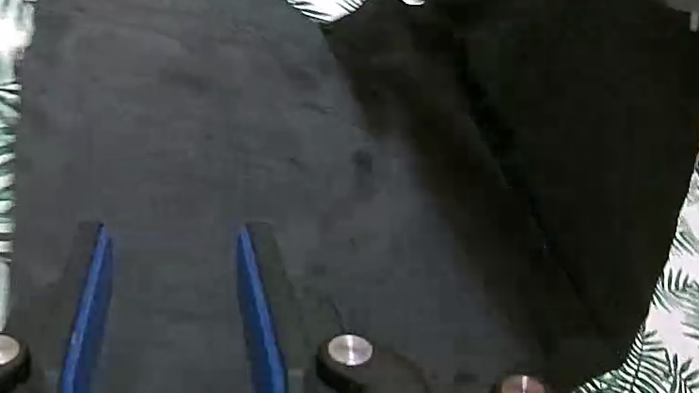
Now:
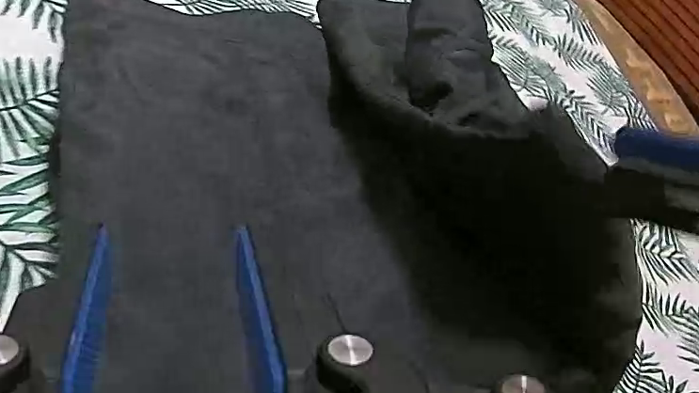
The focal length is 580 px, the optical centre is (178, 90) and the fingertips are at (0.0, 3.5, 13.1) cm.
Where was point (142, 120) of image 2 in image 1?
[103, 105]
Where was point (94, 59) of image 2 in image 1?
[54, 44]
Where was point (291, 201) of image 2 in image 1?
[262, 185]
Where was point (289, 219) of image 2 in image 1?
[262, 204]
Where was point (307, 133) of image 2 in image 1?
[278, 112]
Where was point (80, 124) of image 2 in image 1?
[42, 111]
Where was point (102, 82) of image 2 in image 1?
[61, 66]
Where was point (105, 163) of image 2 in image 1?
[68, 150]
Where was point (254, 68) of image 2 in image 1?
[222, 47]
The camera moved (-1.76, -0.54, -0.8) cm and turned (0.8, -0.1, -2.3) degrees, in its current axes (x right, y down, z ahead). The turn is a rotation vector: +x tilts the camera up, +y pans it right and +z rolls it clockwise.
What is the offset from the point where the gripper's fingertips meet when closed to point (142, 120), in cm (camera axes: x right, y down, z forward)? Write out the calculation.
Same point in image 1: (103, 105)
Lens distortion: small
Corrected for the turn = (103, 105) rotated by (-0.8, 0.1, 2.3) degrees = (103, 110)
Disparity in x = 103 - 142 = -39 px
Pixels from centre = 103 - 178 = -75 px
Depth = (focal length · move right - pixels from centre · move ahead) / disparity = (580 · (-1.76) - (-75) · (-0.8)) / (-39) = (-1020.8 - 60) / (-39) = -1080.8 / (-39) = 27.7 cm
Right of the camera = (x - centre x) · depth / focal length = (142 - 178) · 27.7 / 580 = -1.7 cm
Down from the camera = (y - centre y) · depth / focal length = (120 - 90) · 27.7 / 580 = 1.4 cm
From the fingertips = (right, down, depth) - fingertips = (-1.7, 1.4, 27.7) - (0.0, 3.5, 13.1) = (-1.7, -2.1, 14.6) cm
Between the fingers? no
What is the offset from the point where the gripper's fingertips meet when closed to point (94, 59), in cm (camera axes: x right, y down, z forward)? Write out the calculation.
Same point in image 1: (54, 44)
Lens distortion: small
Corrected for the turn = (54, 44) rotated by (-0.8, 0.1, 2.3) degrees = (57, 47)
Disparity in x = 57 - 94 = -37 px
Pixels from centre = 57 - 178 = -121 px
Depth = (focal length · move right - pixels from centre · move ahead) / disparity = (580 · (-1.76) - (-121) · (-0.8)) / (-37) = (-1020.8 - 96.8) / (-37) = -1117.6 / (-37) = 30.2 cm
Right of the camera = (x - centre x) · depth / focal length = (94 - 178) · 30.2 / 580 = -4.4 cm
Down from the camera = (y - centre y) · depth / focal length = (59 - 90) · 30.2 / 580 = -1.6 cm
From the fingertips = (right, down, depth) - fingertips = (-4.4, -1.6, 30.2) - (0.0, 3.5, 13.1) = (-4.4, -5.1, 17.1) cm
Between the fingers? no
